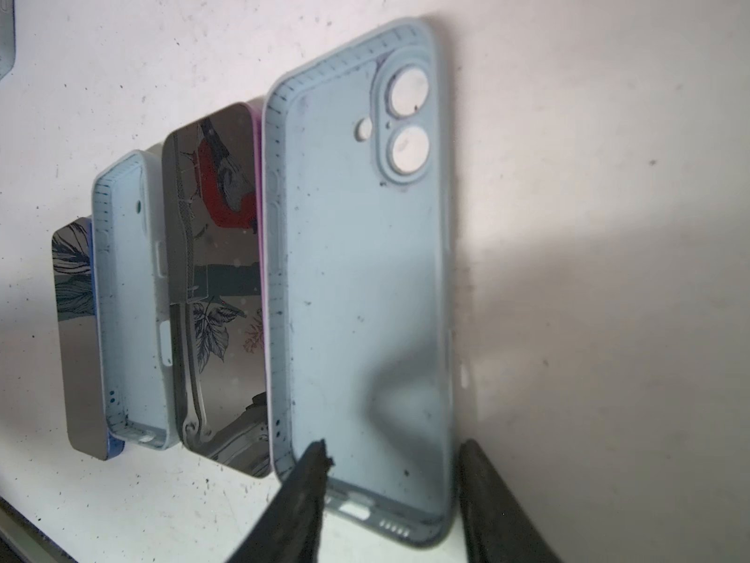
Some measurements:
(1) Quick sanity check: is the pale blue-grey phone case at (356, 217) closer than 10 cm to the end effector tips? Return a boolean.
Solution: true
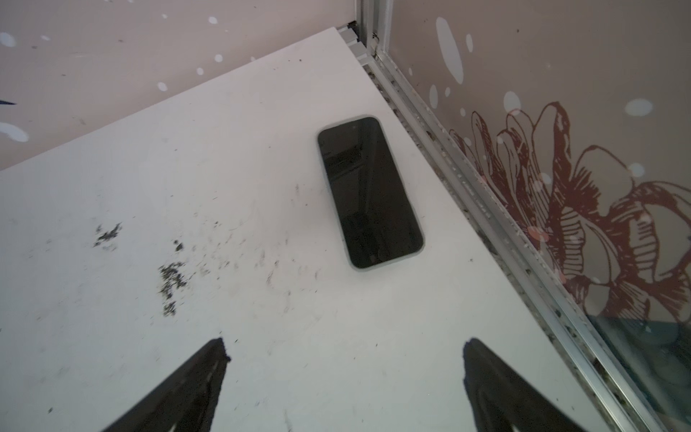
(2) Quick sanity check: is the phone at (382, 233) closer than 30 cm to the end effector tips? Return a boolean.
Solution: true
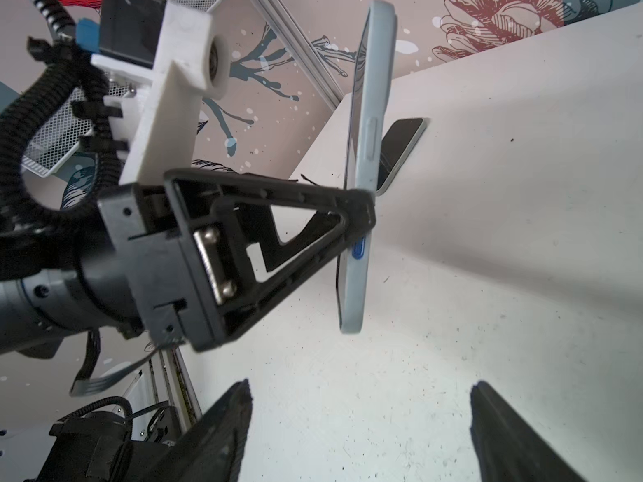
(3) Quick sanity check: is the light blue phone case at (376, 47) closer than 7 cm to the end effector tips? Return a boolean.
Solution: false
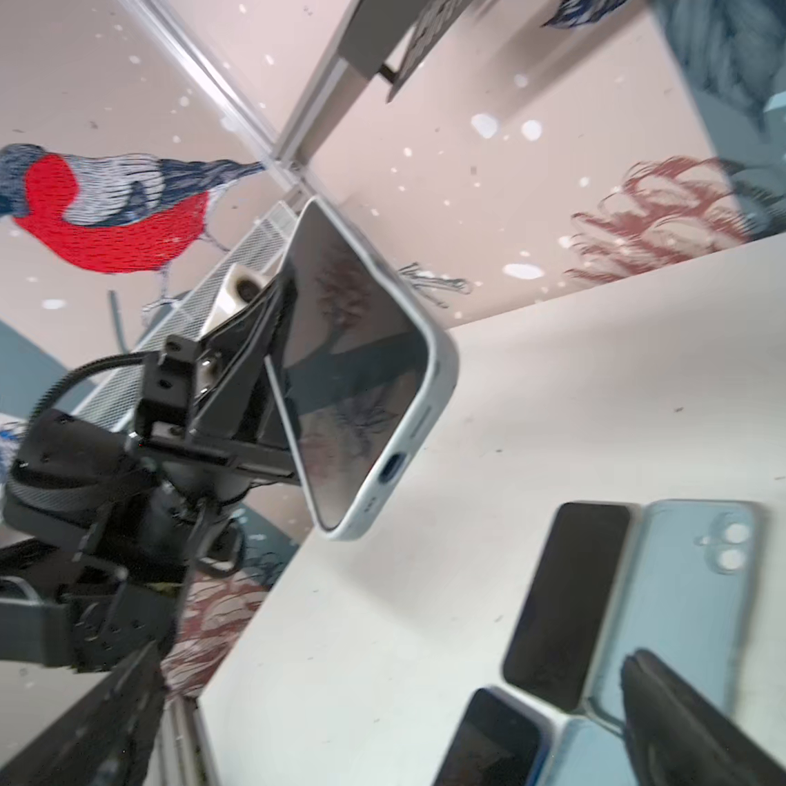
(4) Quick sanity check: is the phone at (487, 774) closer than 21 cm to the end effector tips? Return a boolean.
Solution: false
